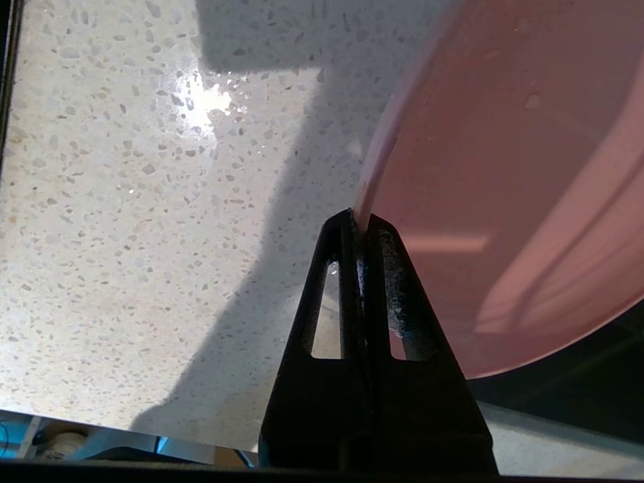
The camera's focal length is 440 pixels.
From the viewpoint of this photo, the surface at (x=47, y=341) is 231 mm away.
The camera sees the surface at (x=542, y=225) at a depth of 200 mm.
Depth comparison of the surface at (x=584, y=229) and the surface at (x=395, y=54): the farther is the surface at (x=584, y=229).
